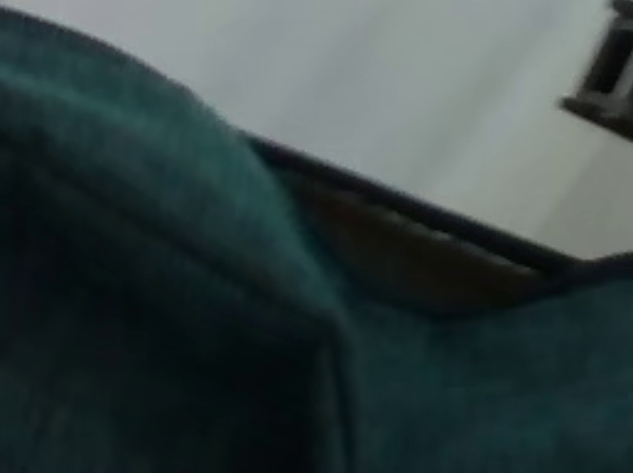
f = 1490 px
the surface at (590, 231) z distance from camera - 1577 mm.
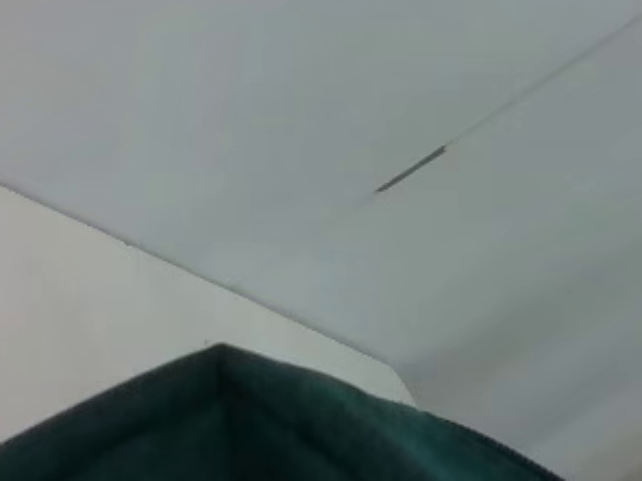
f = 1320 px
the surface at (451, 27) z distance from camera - 602 mm.
